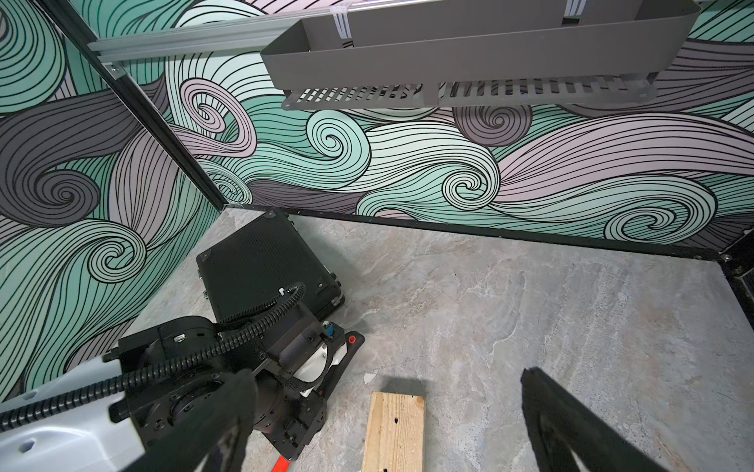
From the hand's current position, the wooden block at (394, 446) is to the right.
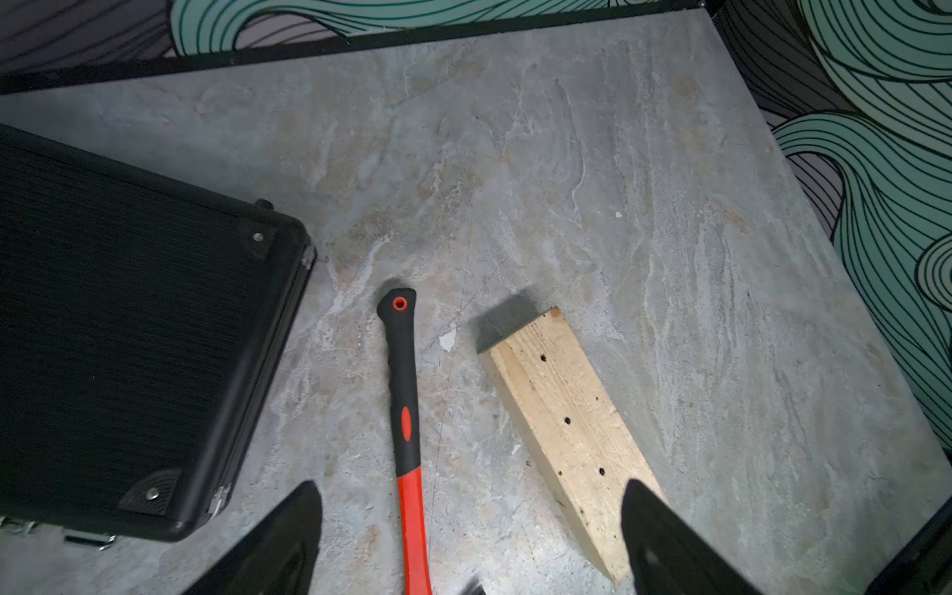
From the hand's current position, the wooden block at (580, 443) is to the right.
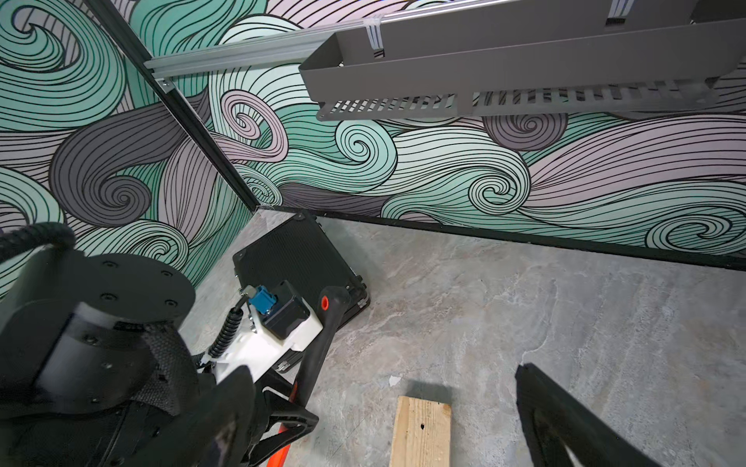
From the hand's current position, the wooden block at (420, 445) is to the right.
